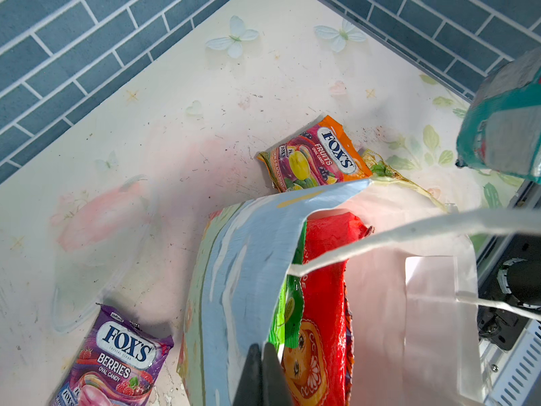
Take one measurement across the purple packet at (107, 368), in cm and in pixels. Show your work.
Physical span ≈ 12.0 cm
Edges: (78, 354), (150, 390)
Span in the image = √((150 − 78)² + (390 − 354)²) = 80 px
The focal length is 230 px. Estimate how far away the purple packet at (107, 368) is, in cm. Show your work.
Depth = focal length × physical span / span in the image = 230 × 12.0 / 80 = 34.5 cm
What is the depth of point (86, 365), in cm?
32.6
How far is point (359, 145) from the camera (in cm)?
42.8
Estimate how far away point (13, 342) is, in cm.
35.5
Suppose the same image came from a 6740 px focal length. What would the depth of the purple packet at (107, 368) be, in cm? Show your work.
Depth = focal length × physical span / span in the image = 6740 × 12.0 / 80 = 1011.0 cm
